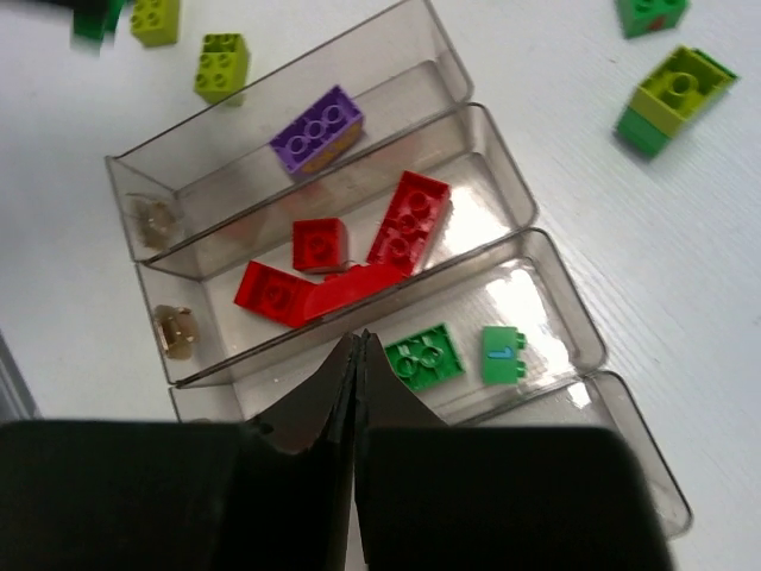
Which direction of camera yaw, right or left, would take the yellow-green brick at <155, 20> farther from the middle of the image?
Right.
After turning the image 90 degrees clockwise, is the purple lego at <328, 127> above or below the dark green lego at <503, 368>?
Above.
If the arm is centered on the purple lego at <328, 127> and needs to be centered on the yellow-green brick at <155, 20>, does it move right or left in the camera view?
Left.
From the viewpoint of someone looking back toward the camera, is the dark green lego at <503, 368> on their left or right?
Left.
